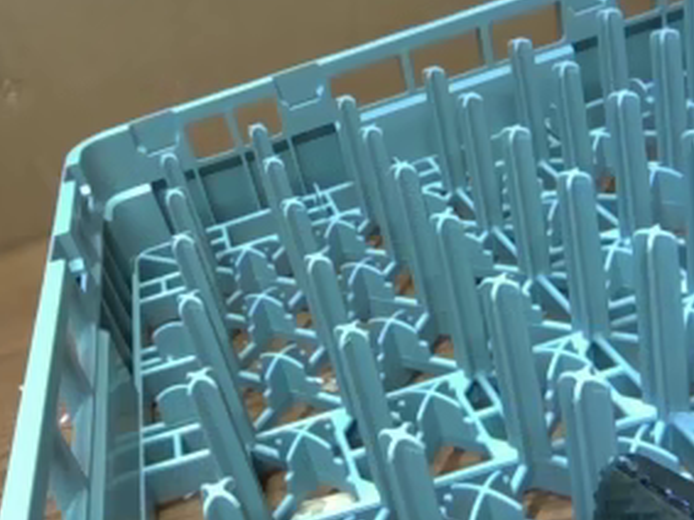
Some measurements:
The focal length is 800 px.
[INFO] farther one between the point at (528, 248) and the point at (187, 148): The point at (187, 148)
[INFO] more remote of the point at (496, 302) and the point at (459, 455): The point at (459, 455)
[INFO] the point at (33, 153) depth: 580 millimetres
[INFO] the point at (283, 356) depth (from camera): 356 millimetres
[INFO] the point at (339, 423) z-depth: 342 millimetres
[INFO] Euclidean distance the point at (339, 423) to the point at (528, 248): 126 millimetres
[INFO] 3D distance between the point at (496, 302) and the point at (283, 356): 113 millimetres
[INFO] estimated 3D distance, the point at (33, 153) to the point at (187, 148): 165 millimetres
